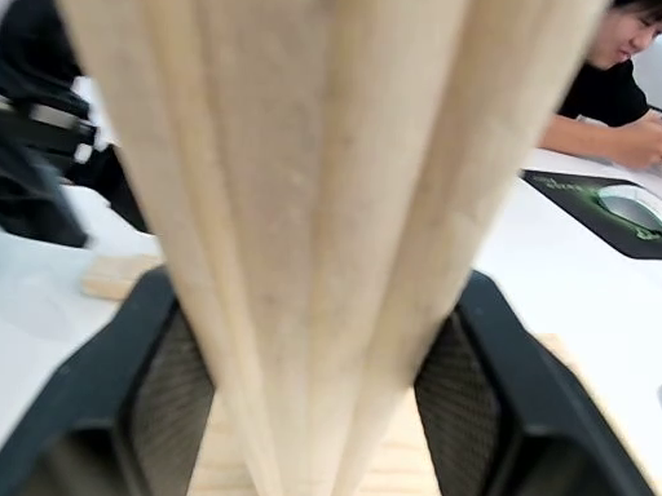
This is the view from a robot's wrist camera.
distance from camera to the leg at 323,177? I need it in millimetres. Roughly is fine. about 51 millimetres
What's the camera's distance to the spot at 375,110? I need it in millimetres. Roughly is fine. about 46 millimetres
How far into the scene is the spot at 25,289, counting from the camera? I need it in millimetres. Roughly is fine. about 228 millimetres
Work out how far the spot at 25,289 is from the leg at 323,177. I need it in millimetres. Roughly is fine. about 259 millimetres
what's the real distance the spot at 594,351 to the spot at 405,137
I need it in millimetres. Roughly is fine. about 289 millimetres
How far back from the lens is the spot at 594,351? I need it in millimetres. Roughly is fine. about 272 millimetres
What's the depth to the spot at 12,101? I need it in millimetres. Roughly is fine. about 166 millimetres
